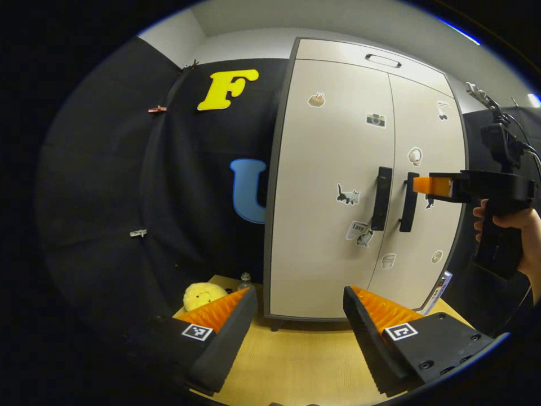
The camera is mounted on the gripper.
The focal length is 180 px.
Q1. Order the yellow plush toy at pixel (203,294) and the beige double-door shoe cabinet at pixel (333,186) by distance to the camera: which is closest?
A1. beige double-door shoe cabinet

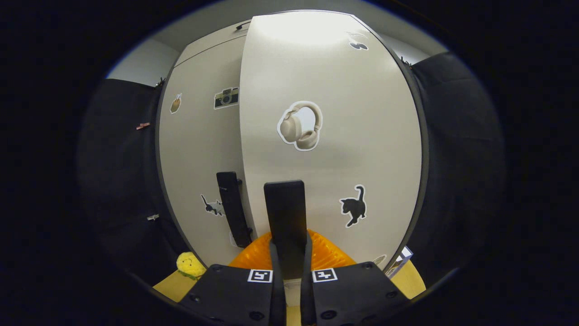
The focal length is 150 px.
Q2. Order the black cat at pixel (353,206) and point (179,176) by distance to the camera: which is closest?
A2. black cat at pixel (353,206)

